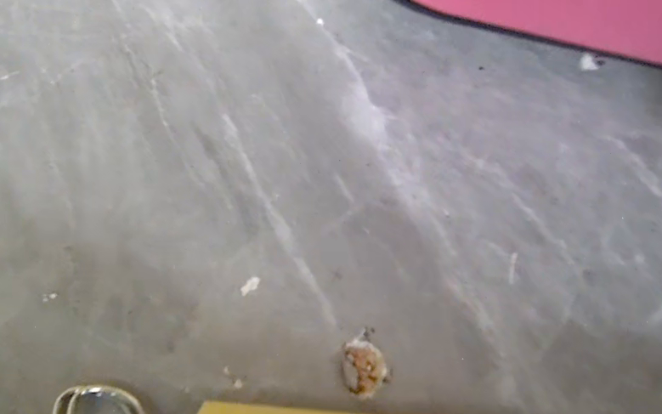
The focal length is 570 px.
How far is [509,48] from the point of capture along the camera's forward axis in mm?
135

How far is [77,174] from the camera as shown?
13.1 cm

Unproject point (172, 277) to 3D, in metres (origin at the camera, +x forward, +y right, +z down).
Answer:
(0.125, -0.035, 0.014)

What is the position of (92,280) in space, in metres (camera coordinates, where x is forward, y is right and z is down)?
(0.125, -0.054, 0.015)

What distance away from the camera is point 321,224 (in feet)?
0.415

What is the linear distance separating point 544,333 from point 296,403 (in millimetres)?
51

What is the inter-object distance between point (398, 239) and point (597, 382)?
0.045 metres

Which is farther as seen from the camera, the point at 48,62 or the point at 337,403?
the point at 48,62

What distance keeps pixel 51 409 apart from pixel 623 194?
0.128 metres

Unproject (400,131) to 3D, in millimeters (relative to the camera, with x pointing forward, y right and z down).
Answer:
(131, 15, -16)

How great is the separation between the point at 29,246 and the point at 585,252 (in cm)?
12.2

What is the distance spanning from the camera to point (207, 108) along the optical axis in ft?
0.439

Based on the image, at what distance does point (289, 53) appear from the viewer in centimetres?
13.7

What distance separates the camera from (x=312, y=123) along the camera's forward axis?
0.132 metres

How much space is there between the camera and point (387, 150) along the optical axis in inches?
5.13

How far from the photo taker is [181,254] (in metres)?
0.126

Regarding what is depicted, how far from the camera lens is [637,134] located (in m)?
0.130

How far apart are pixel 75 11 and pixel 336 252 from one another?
89 millimetres

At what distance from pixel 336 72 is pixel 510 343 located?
6.7 cm
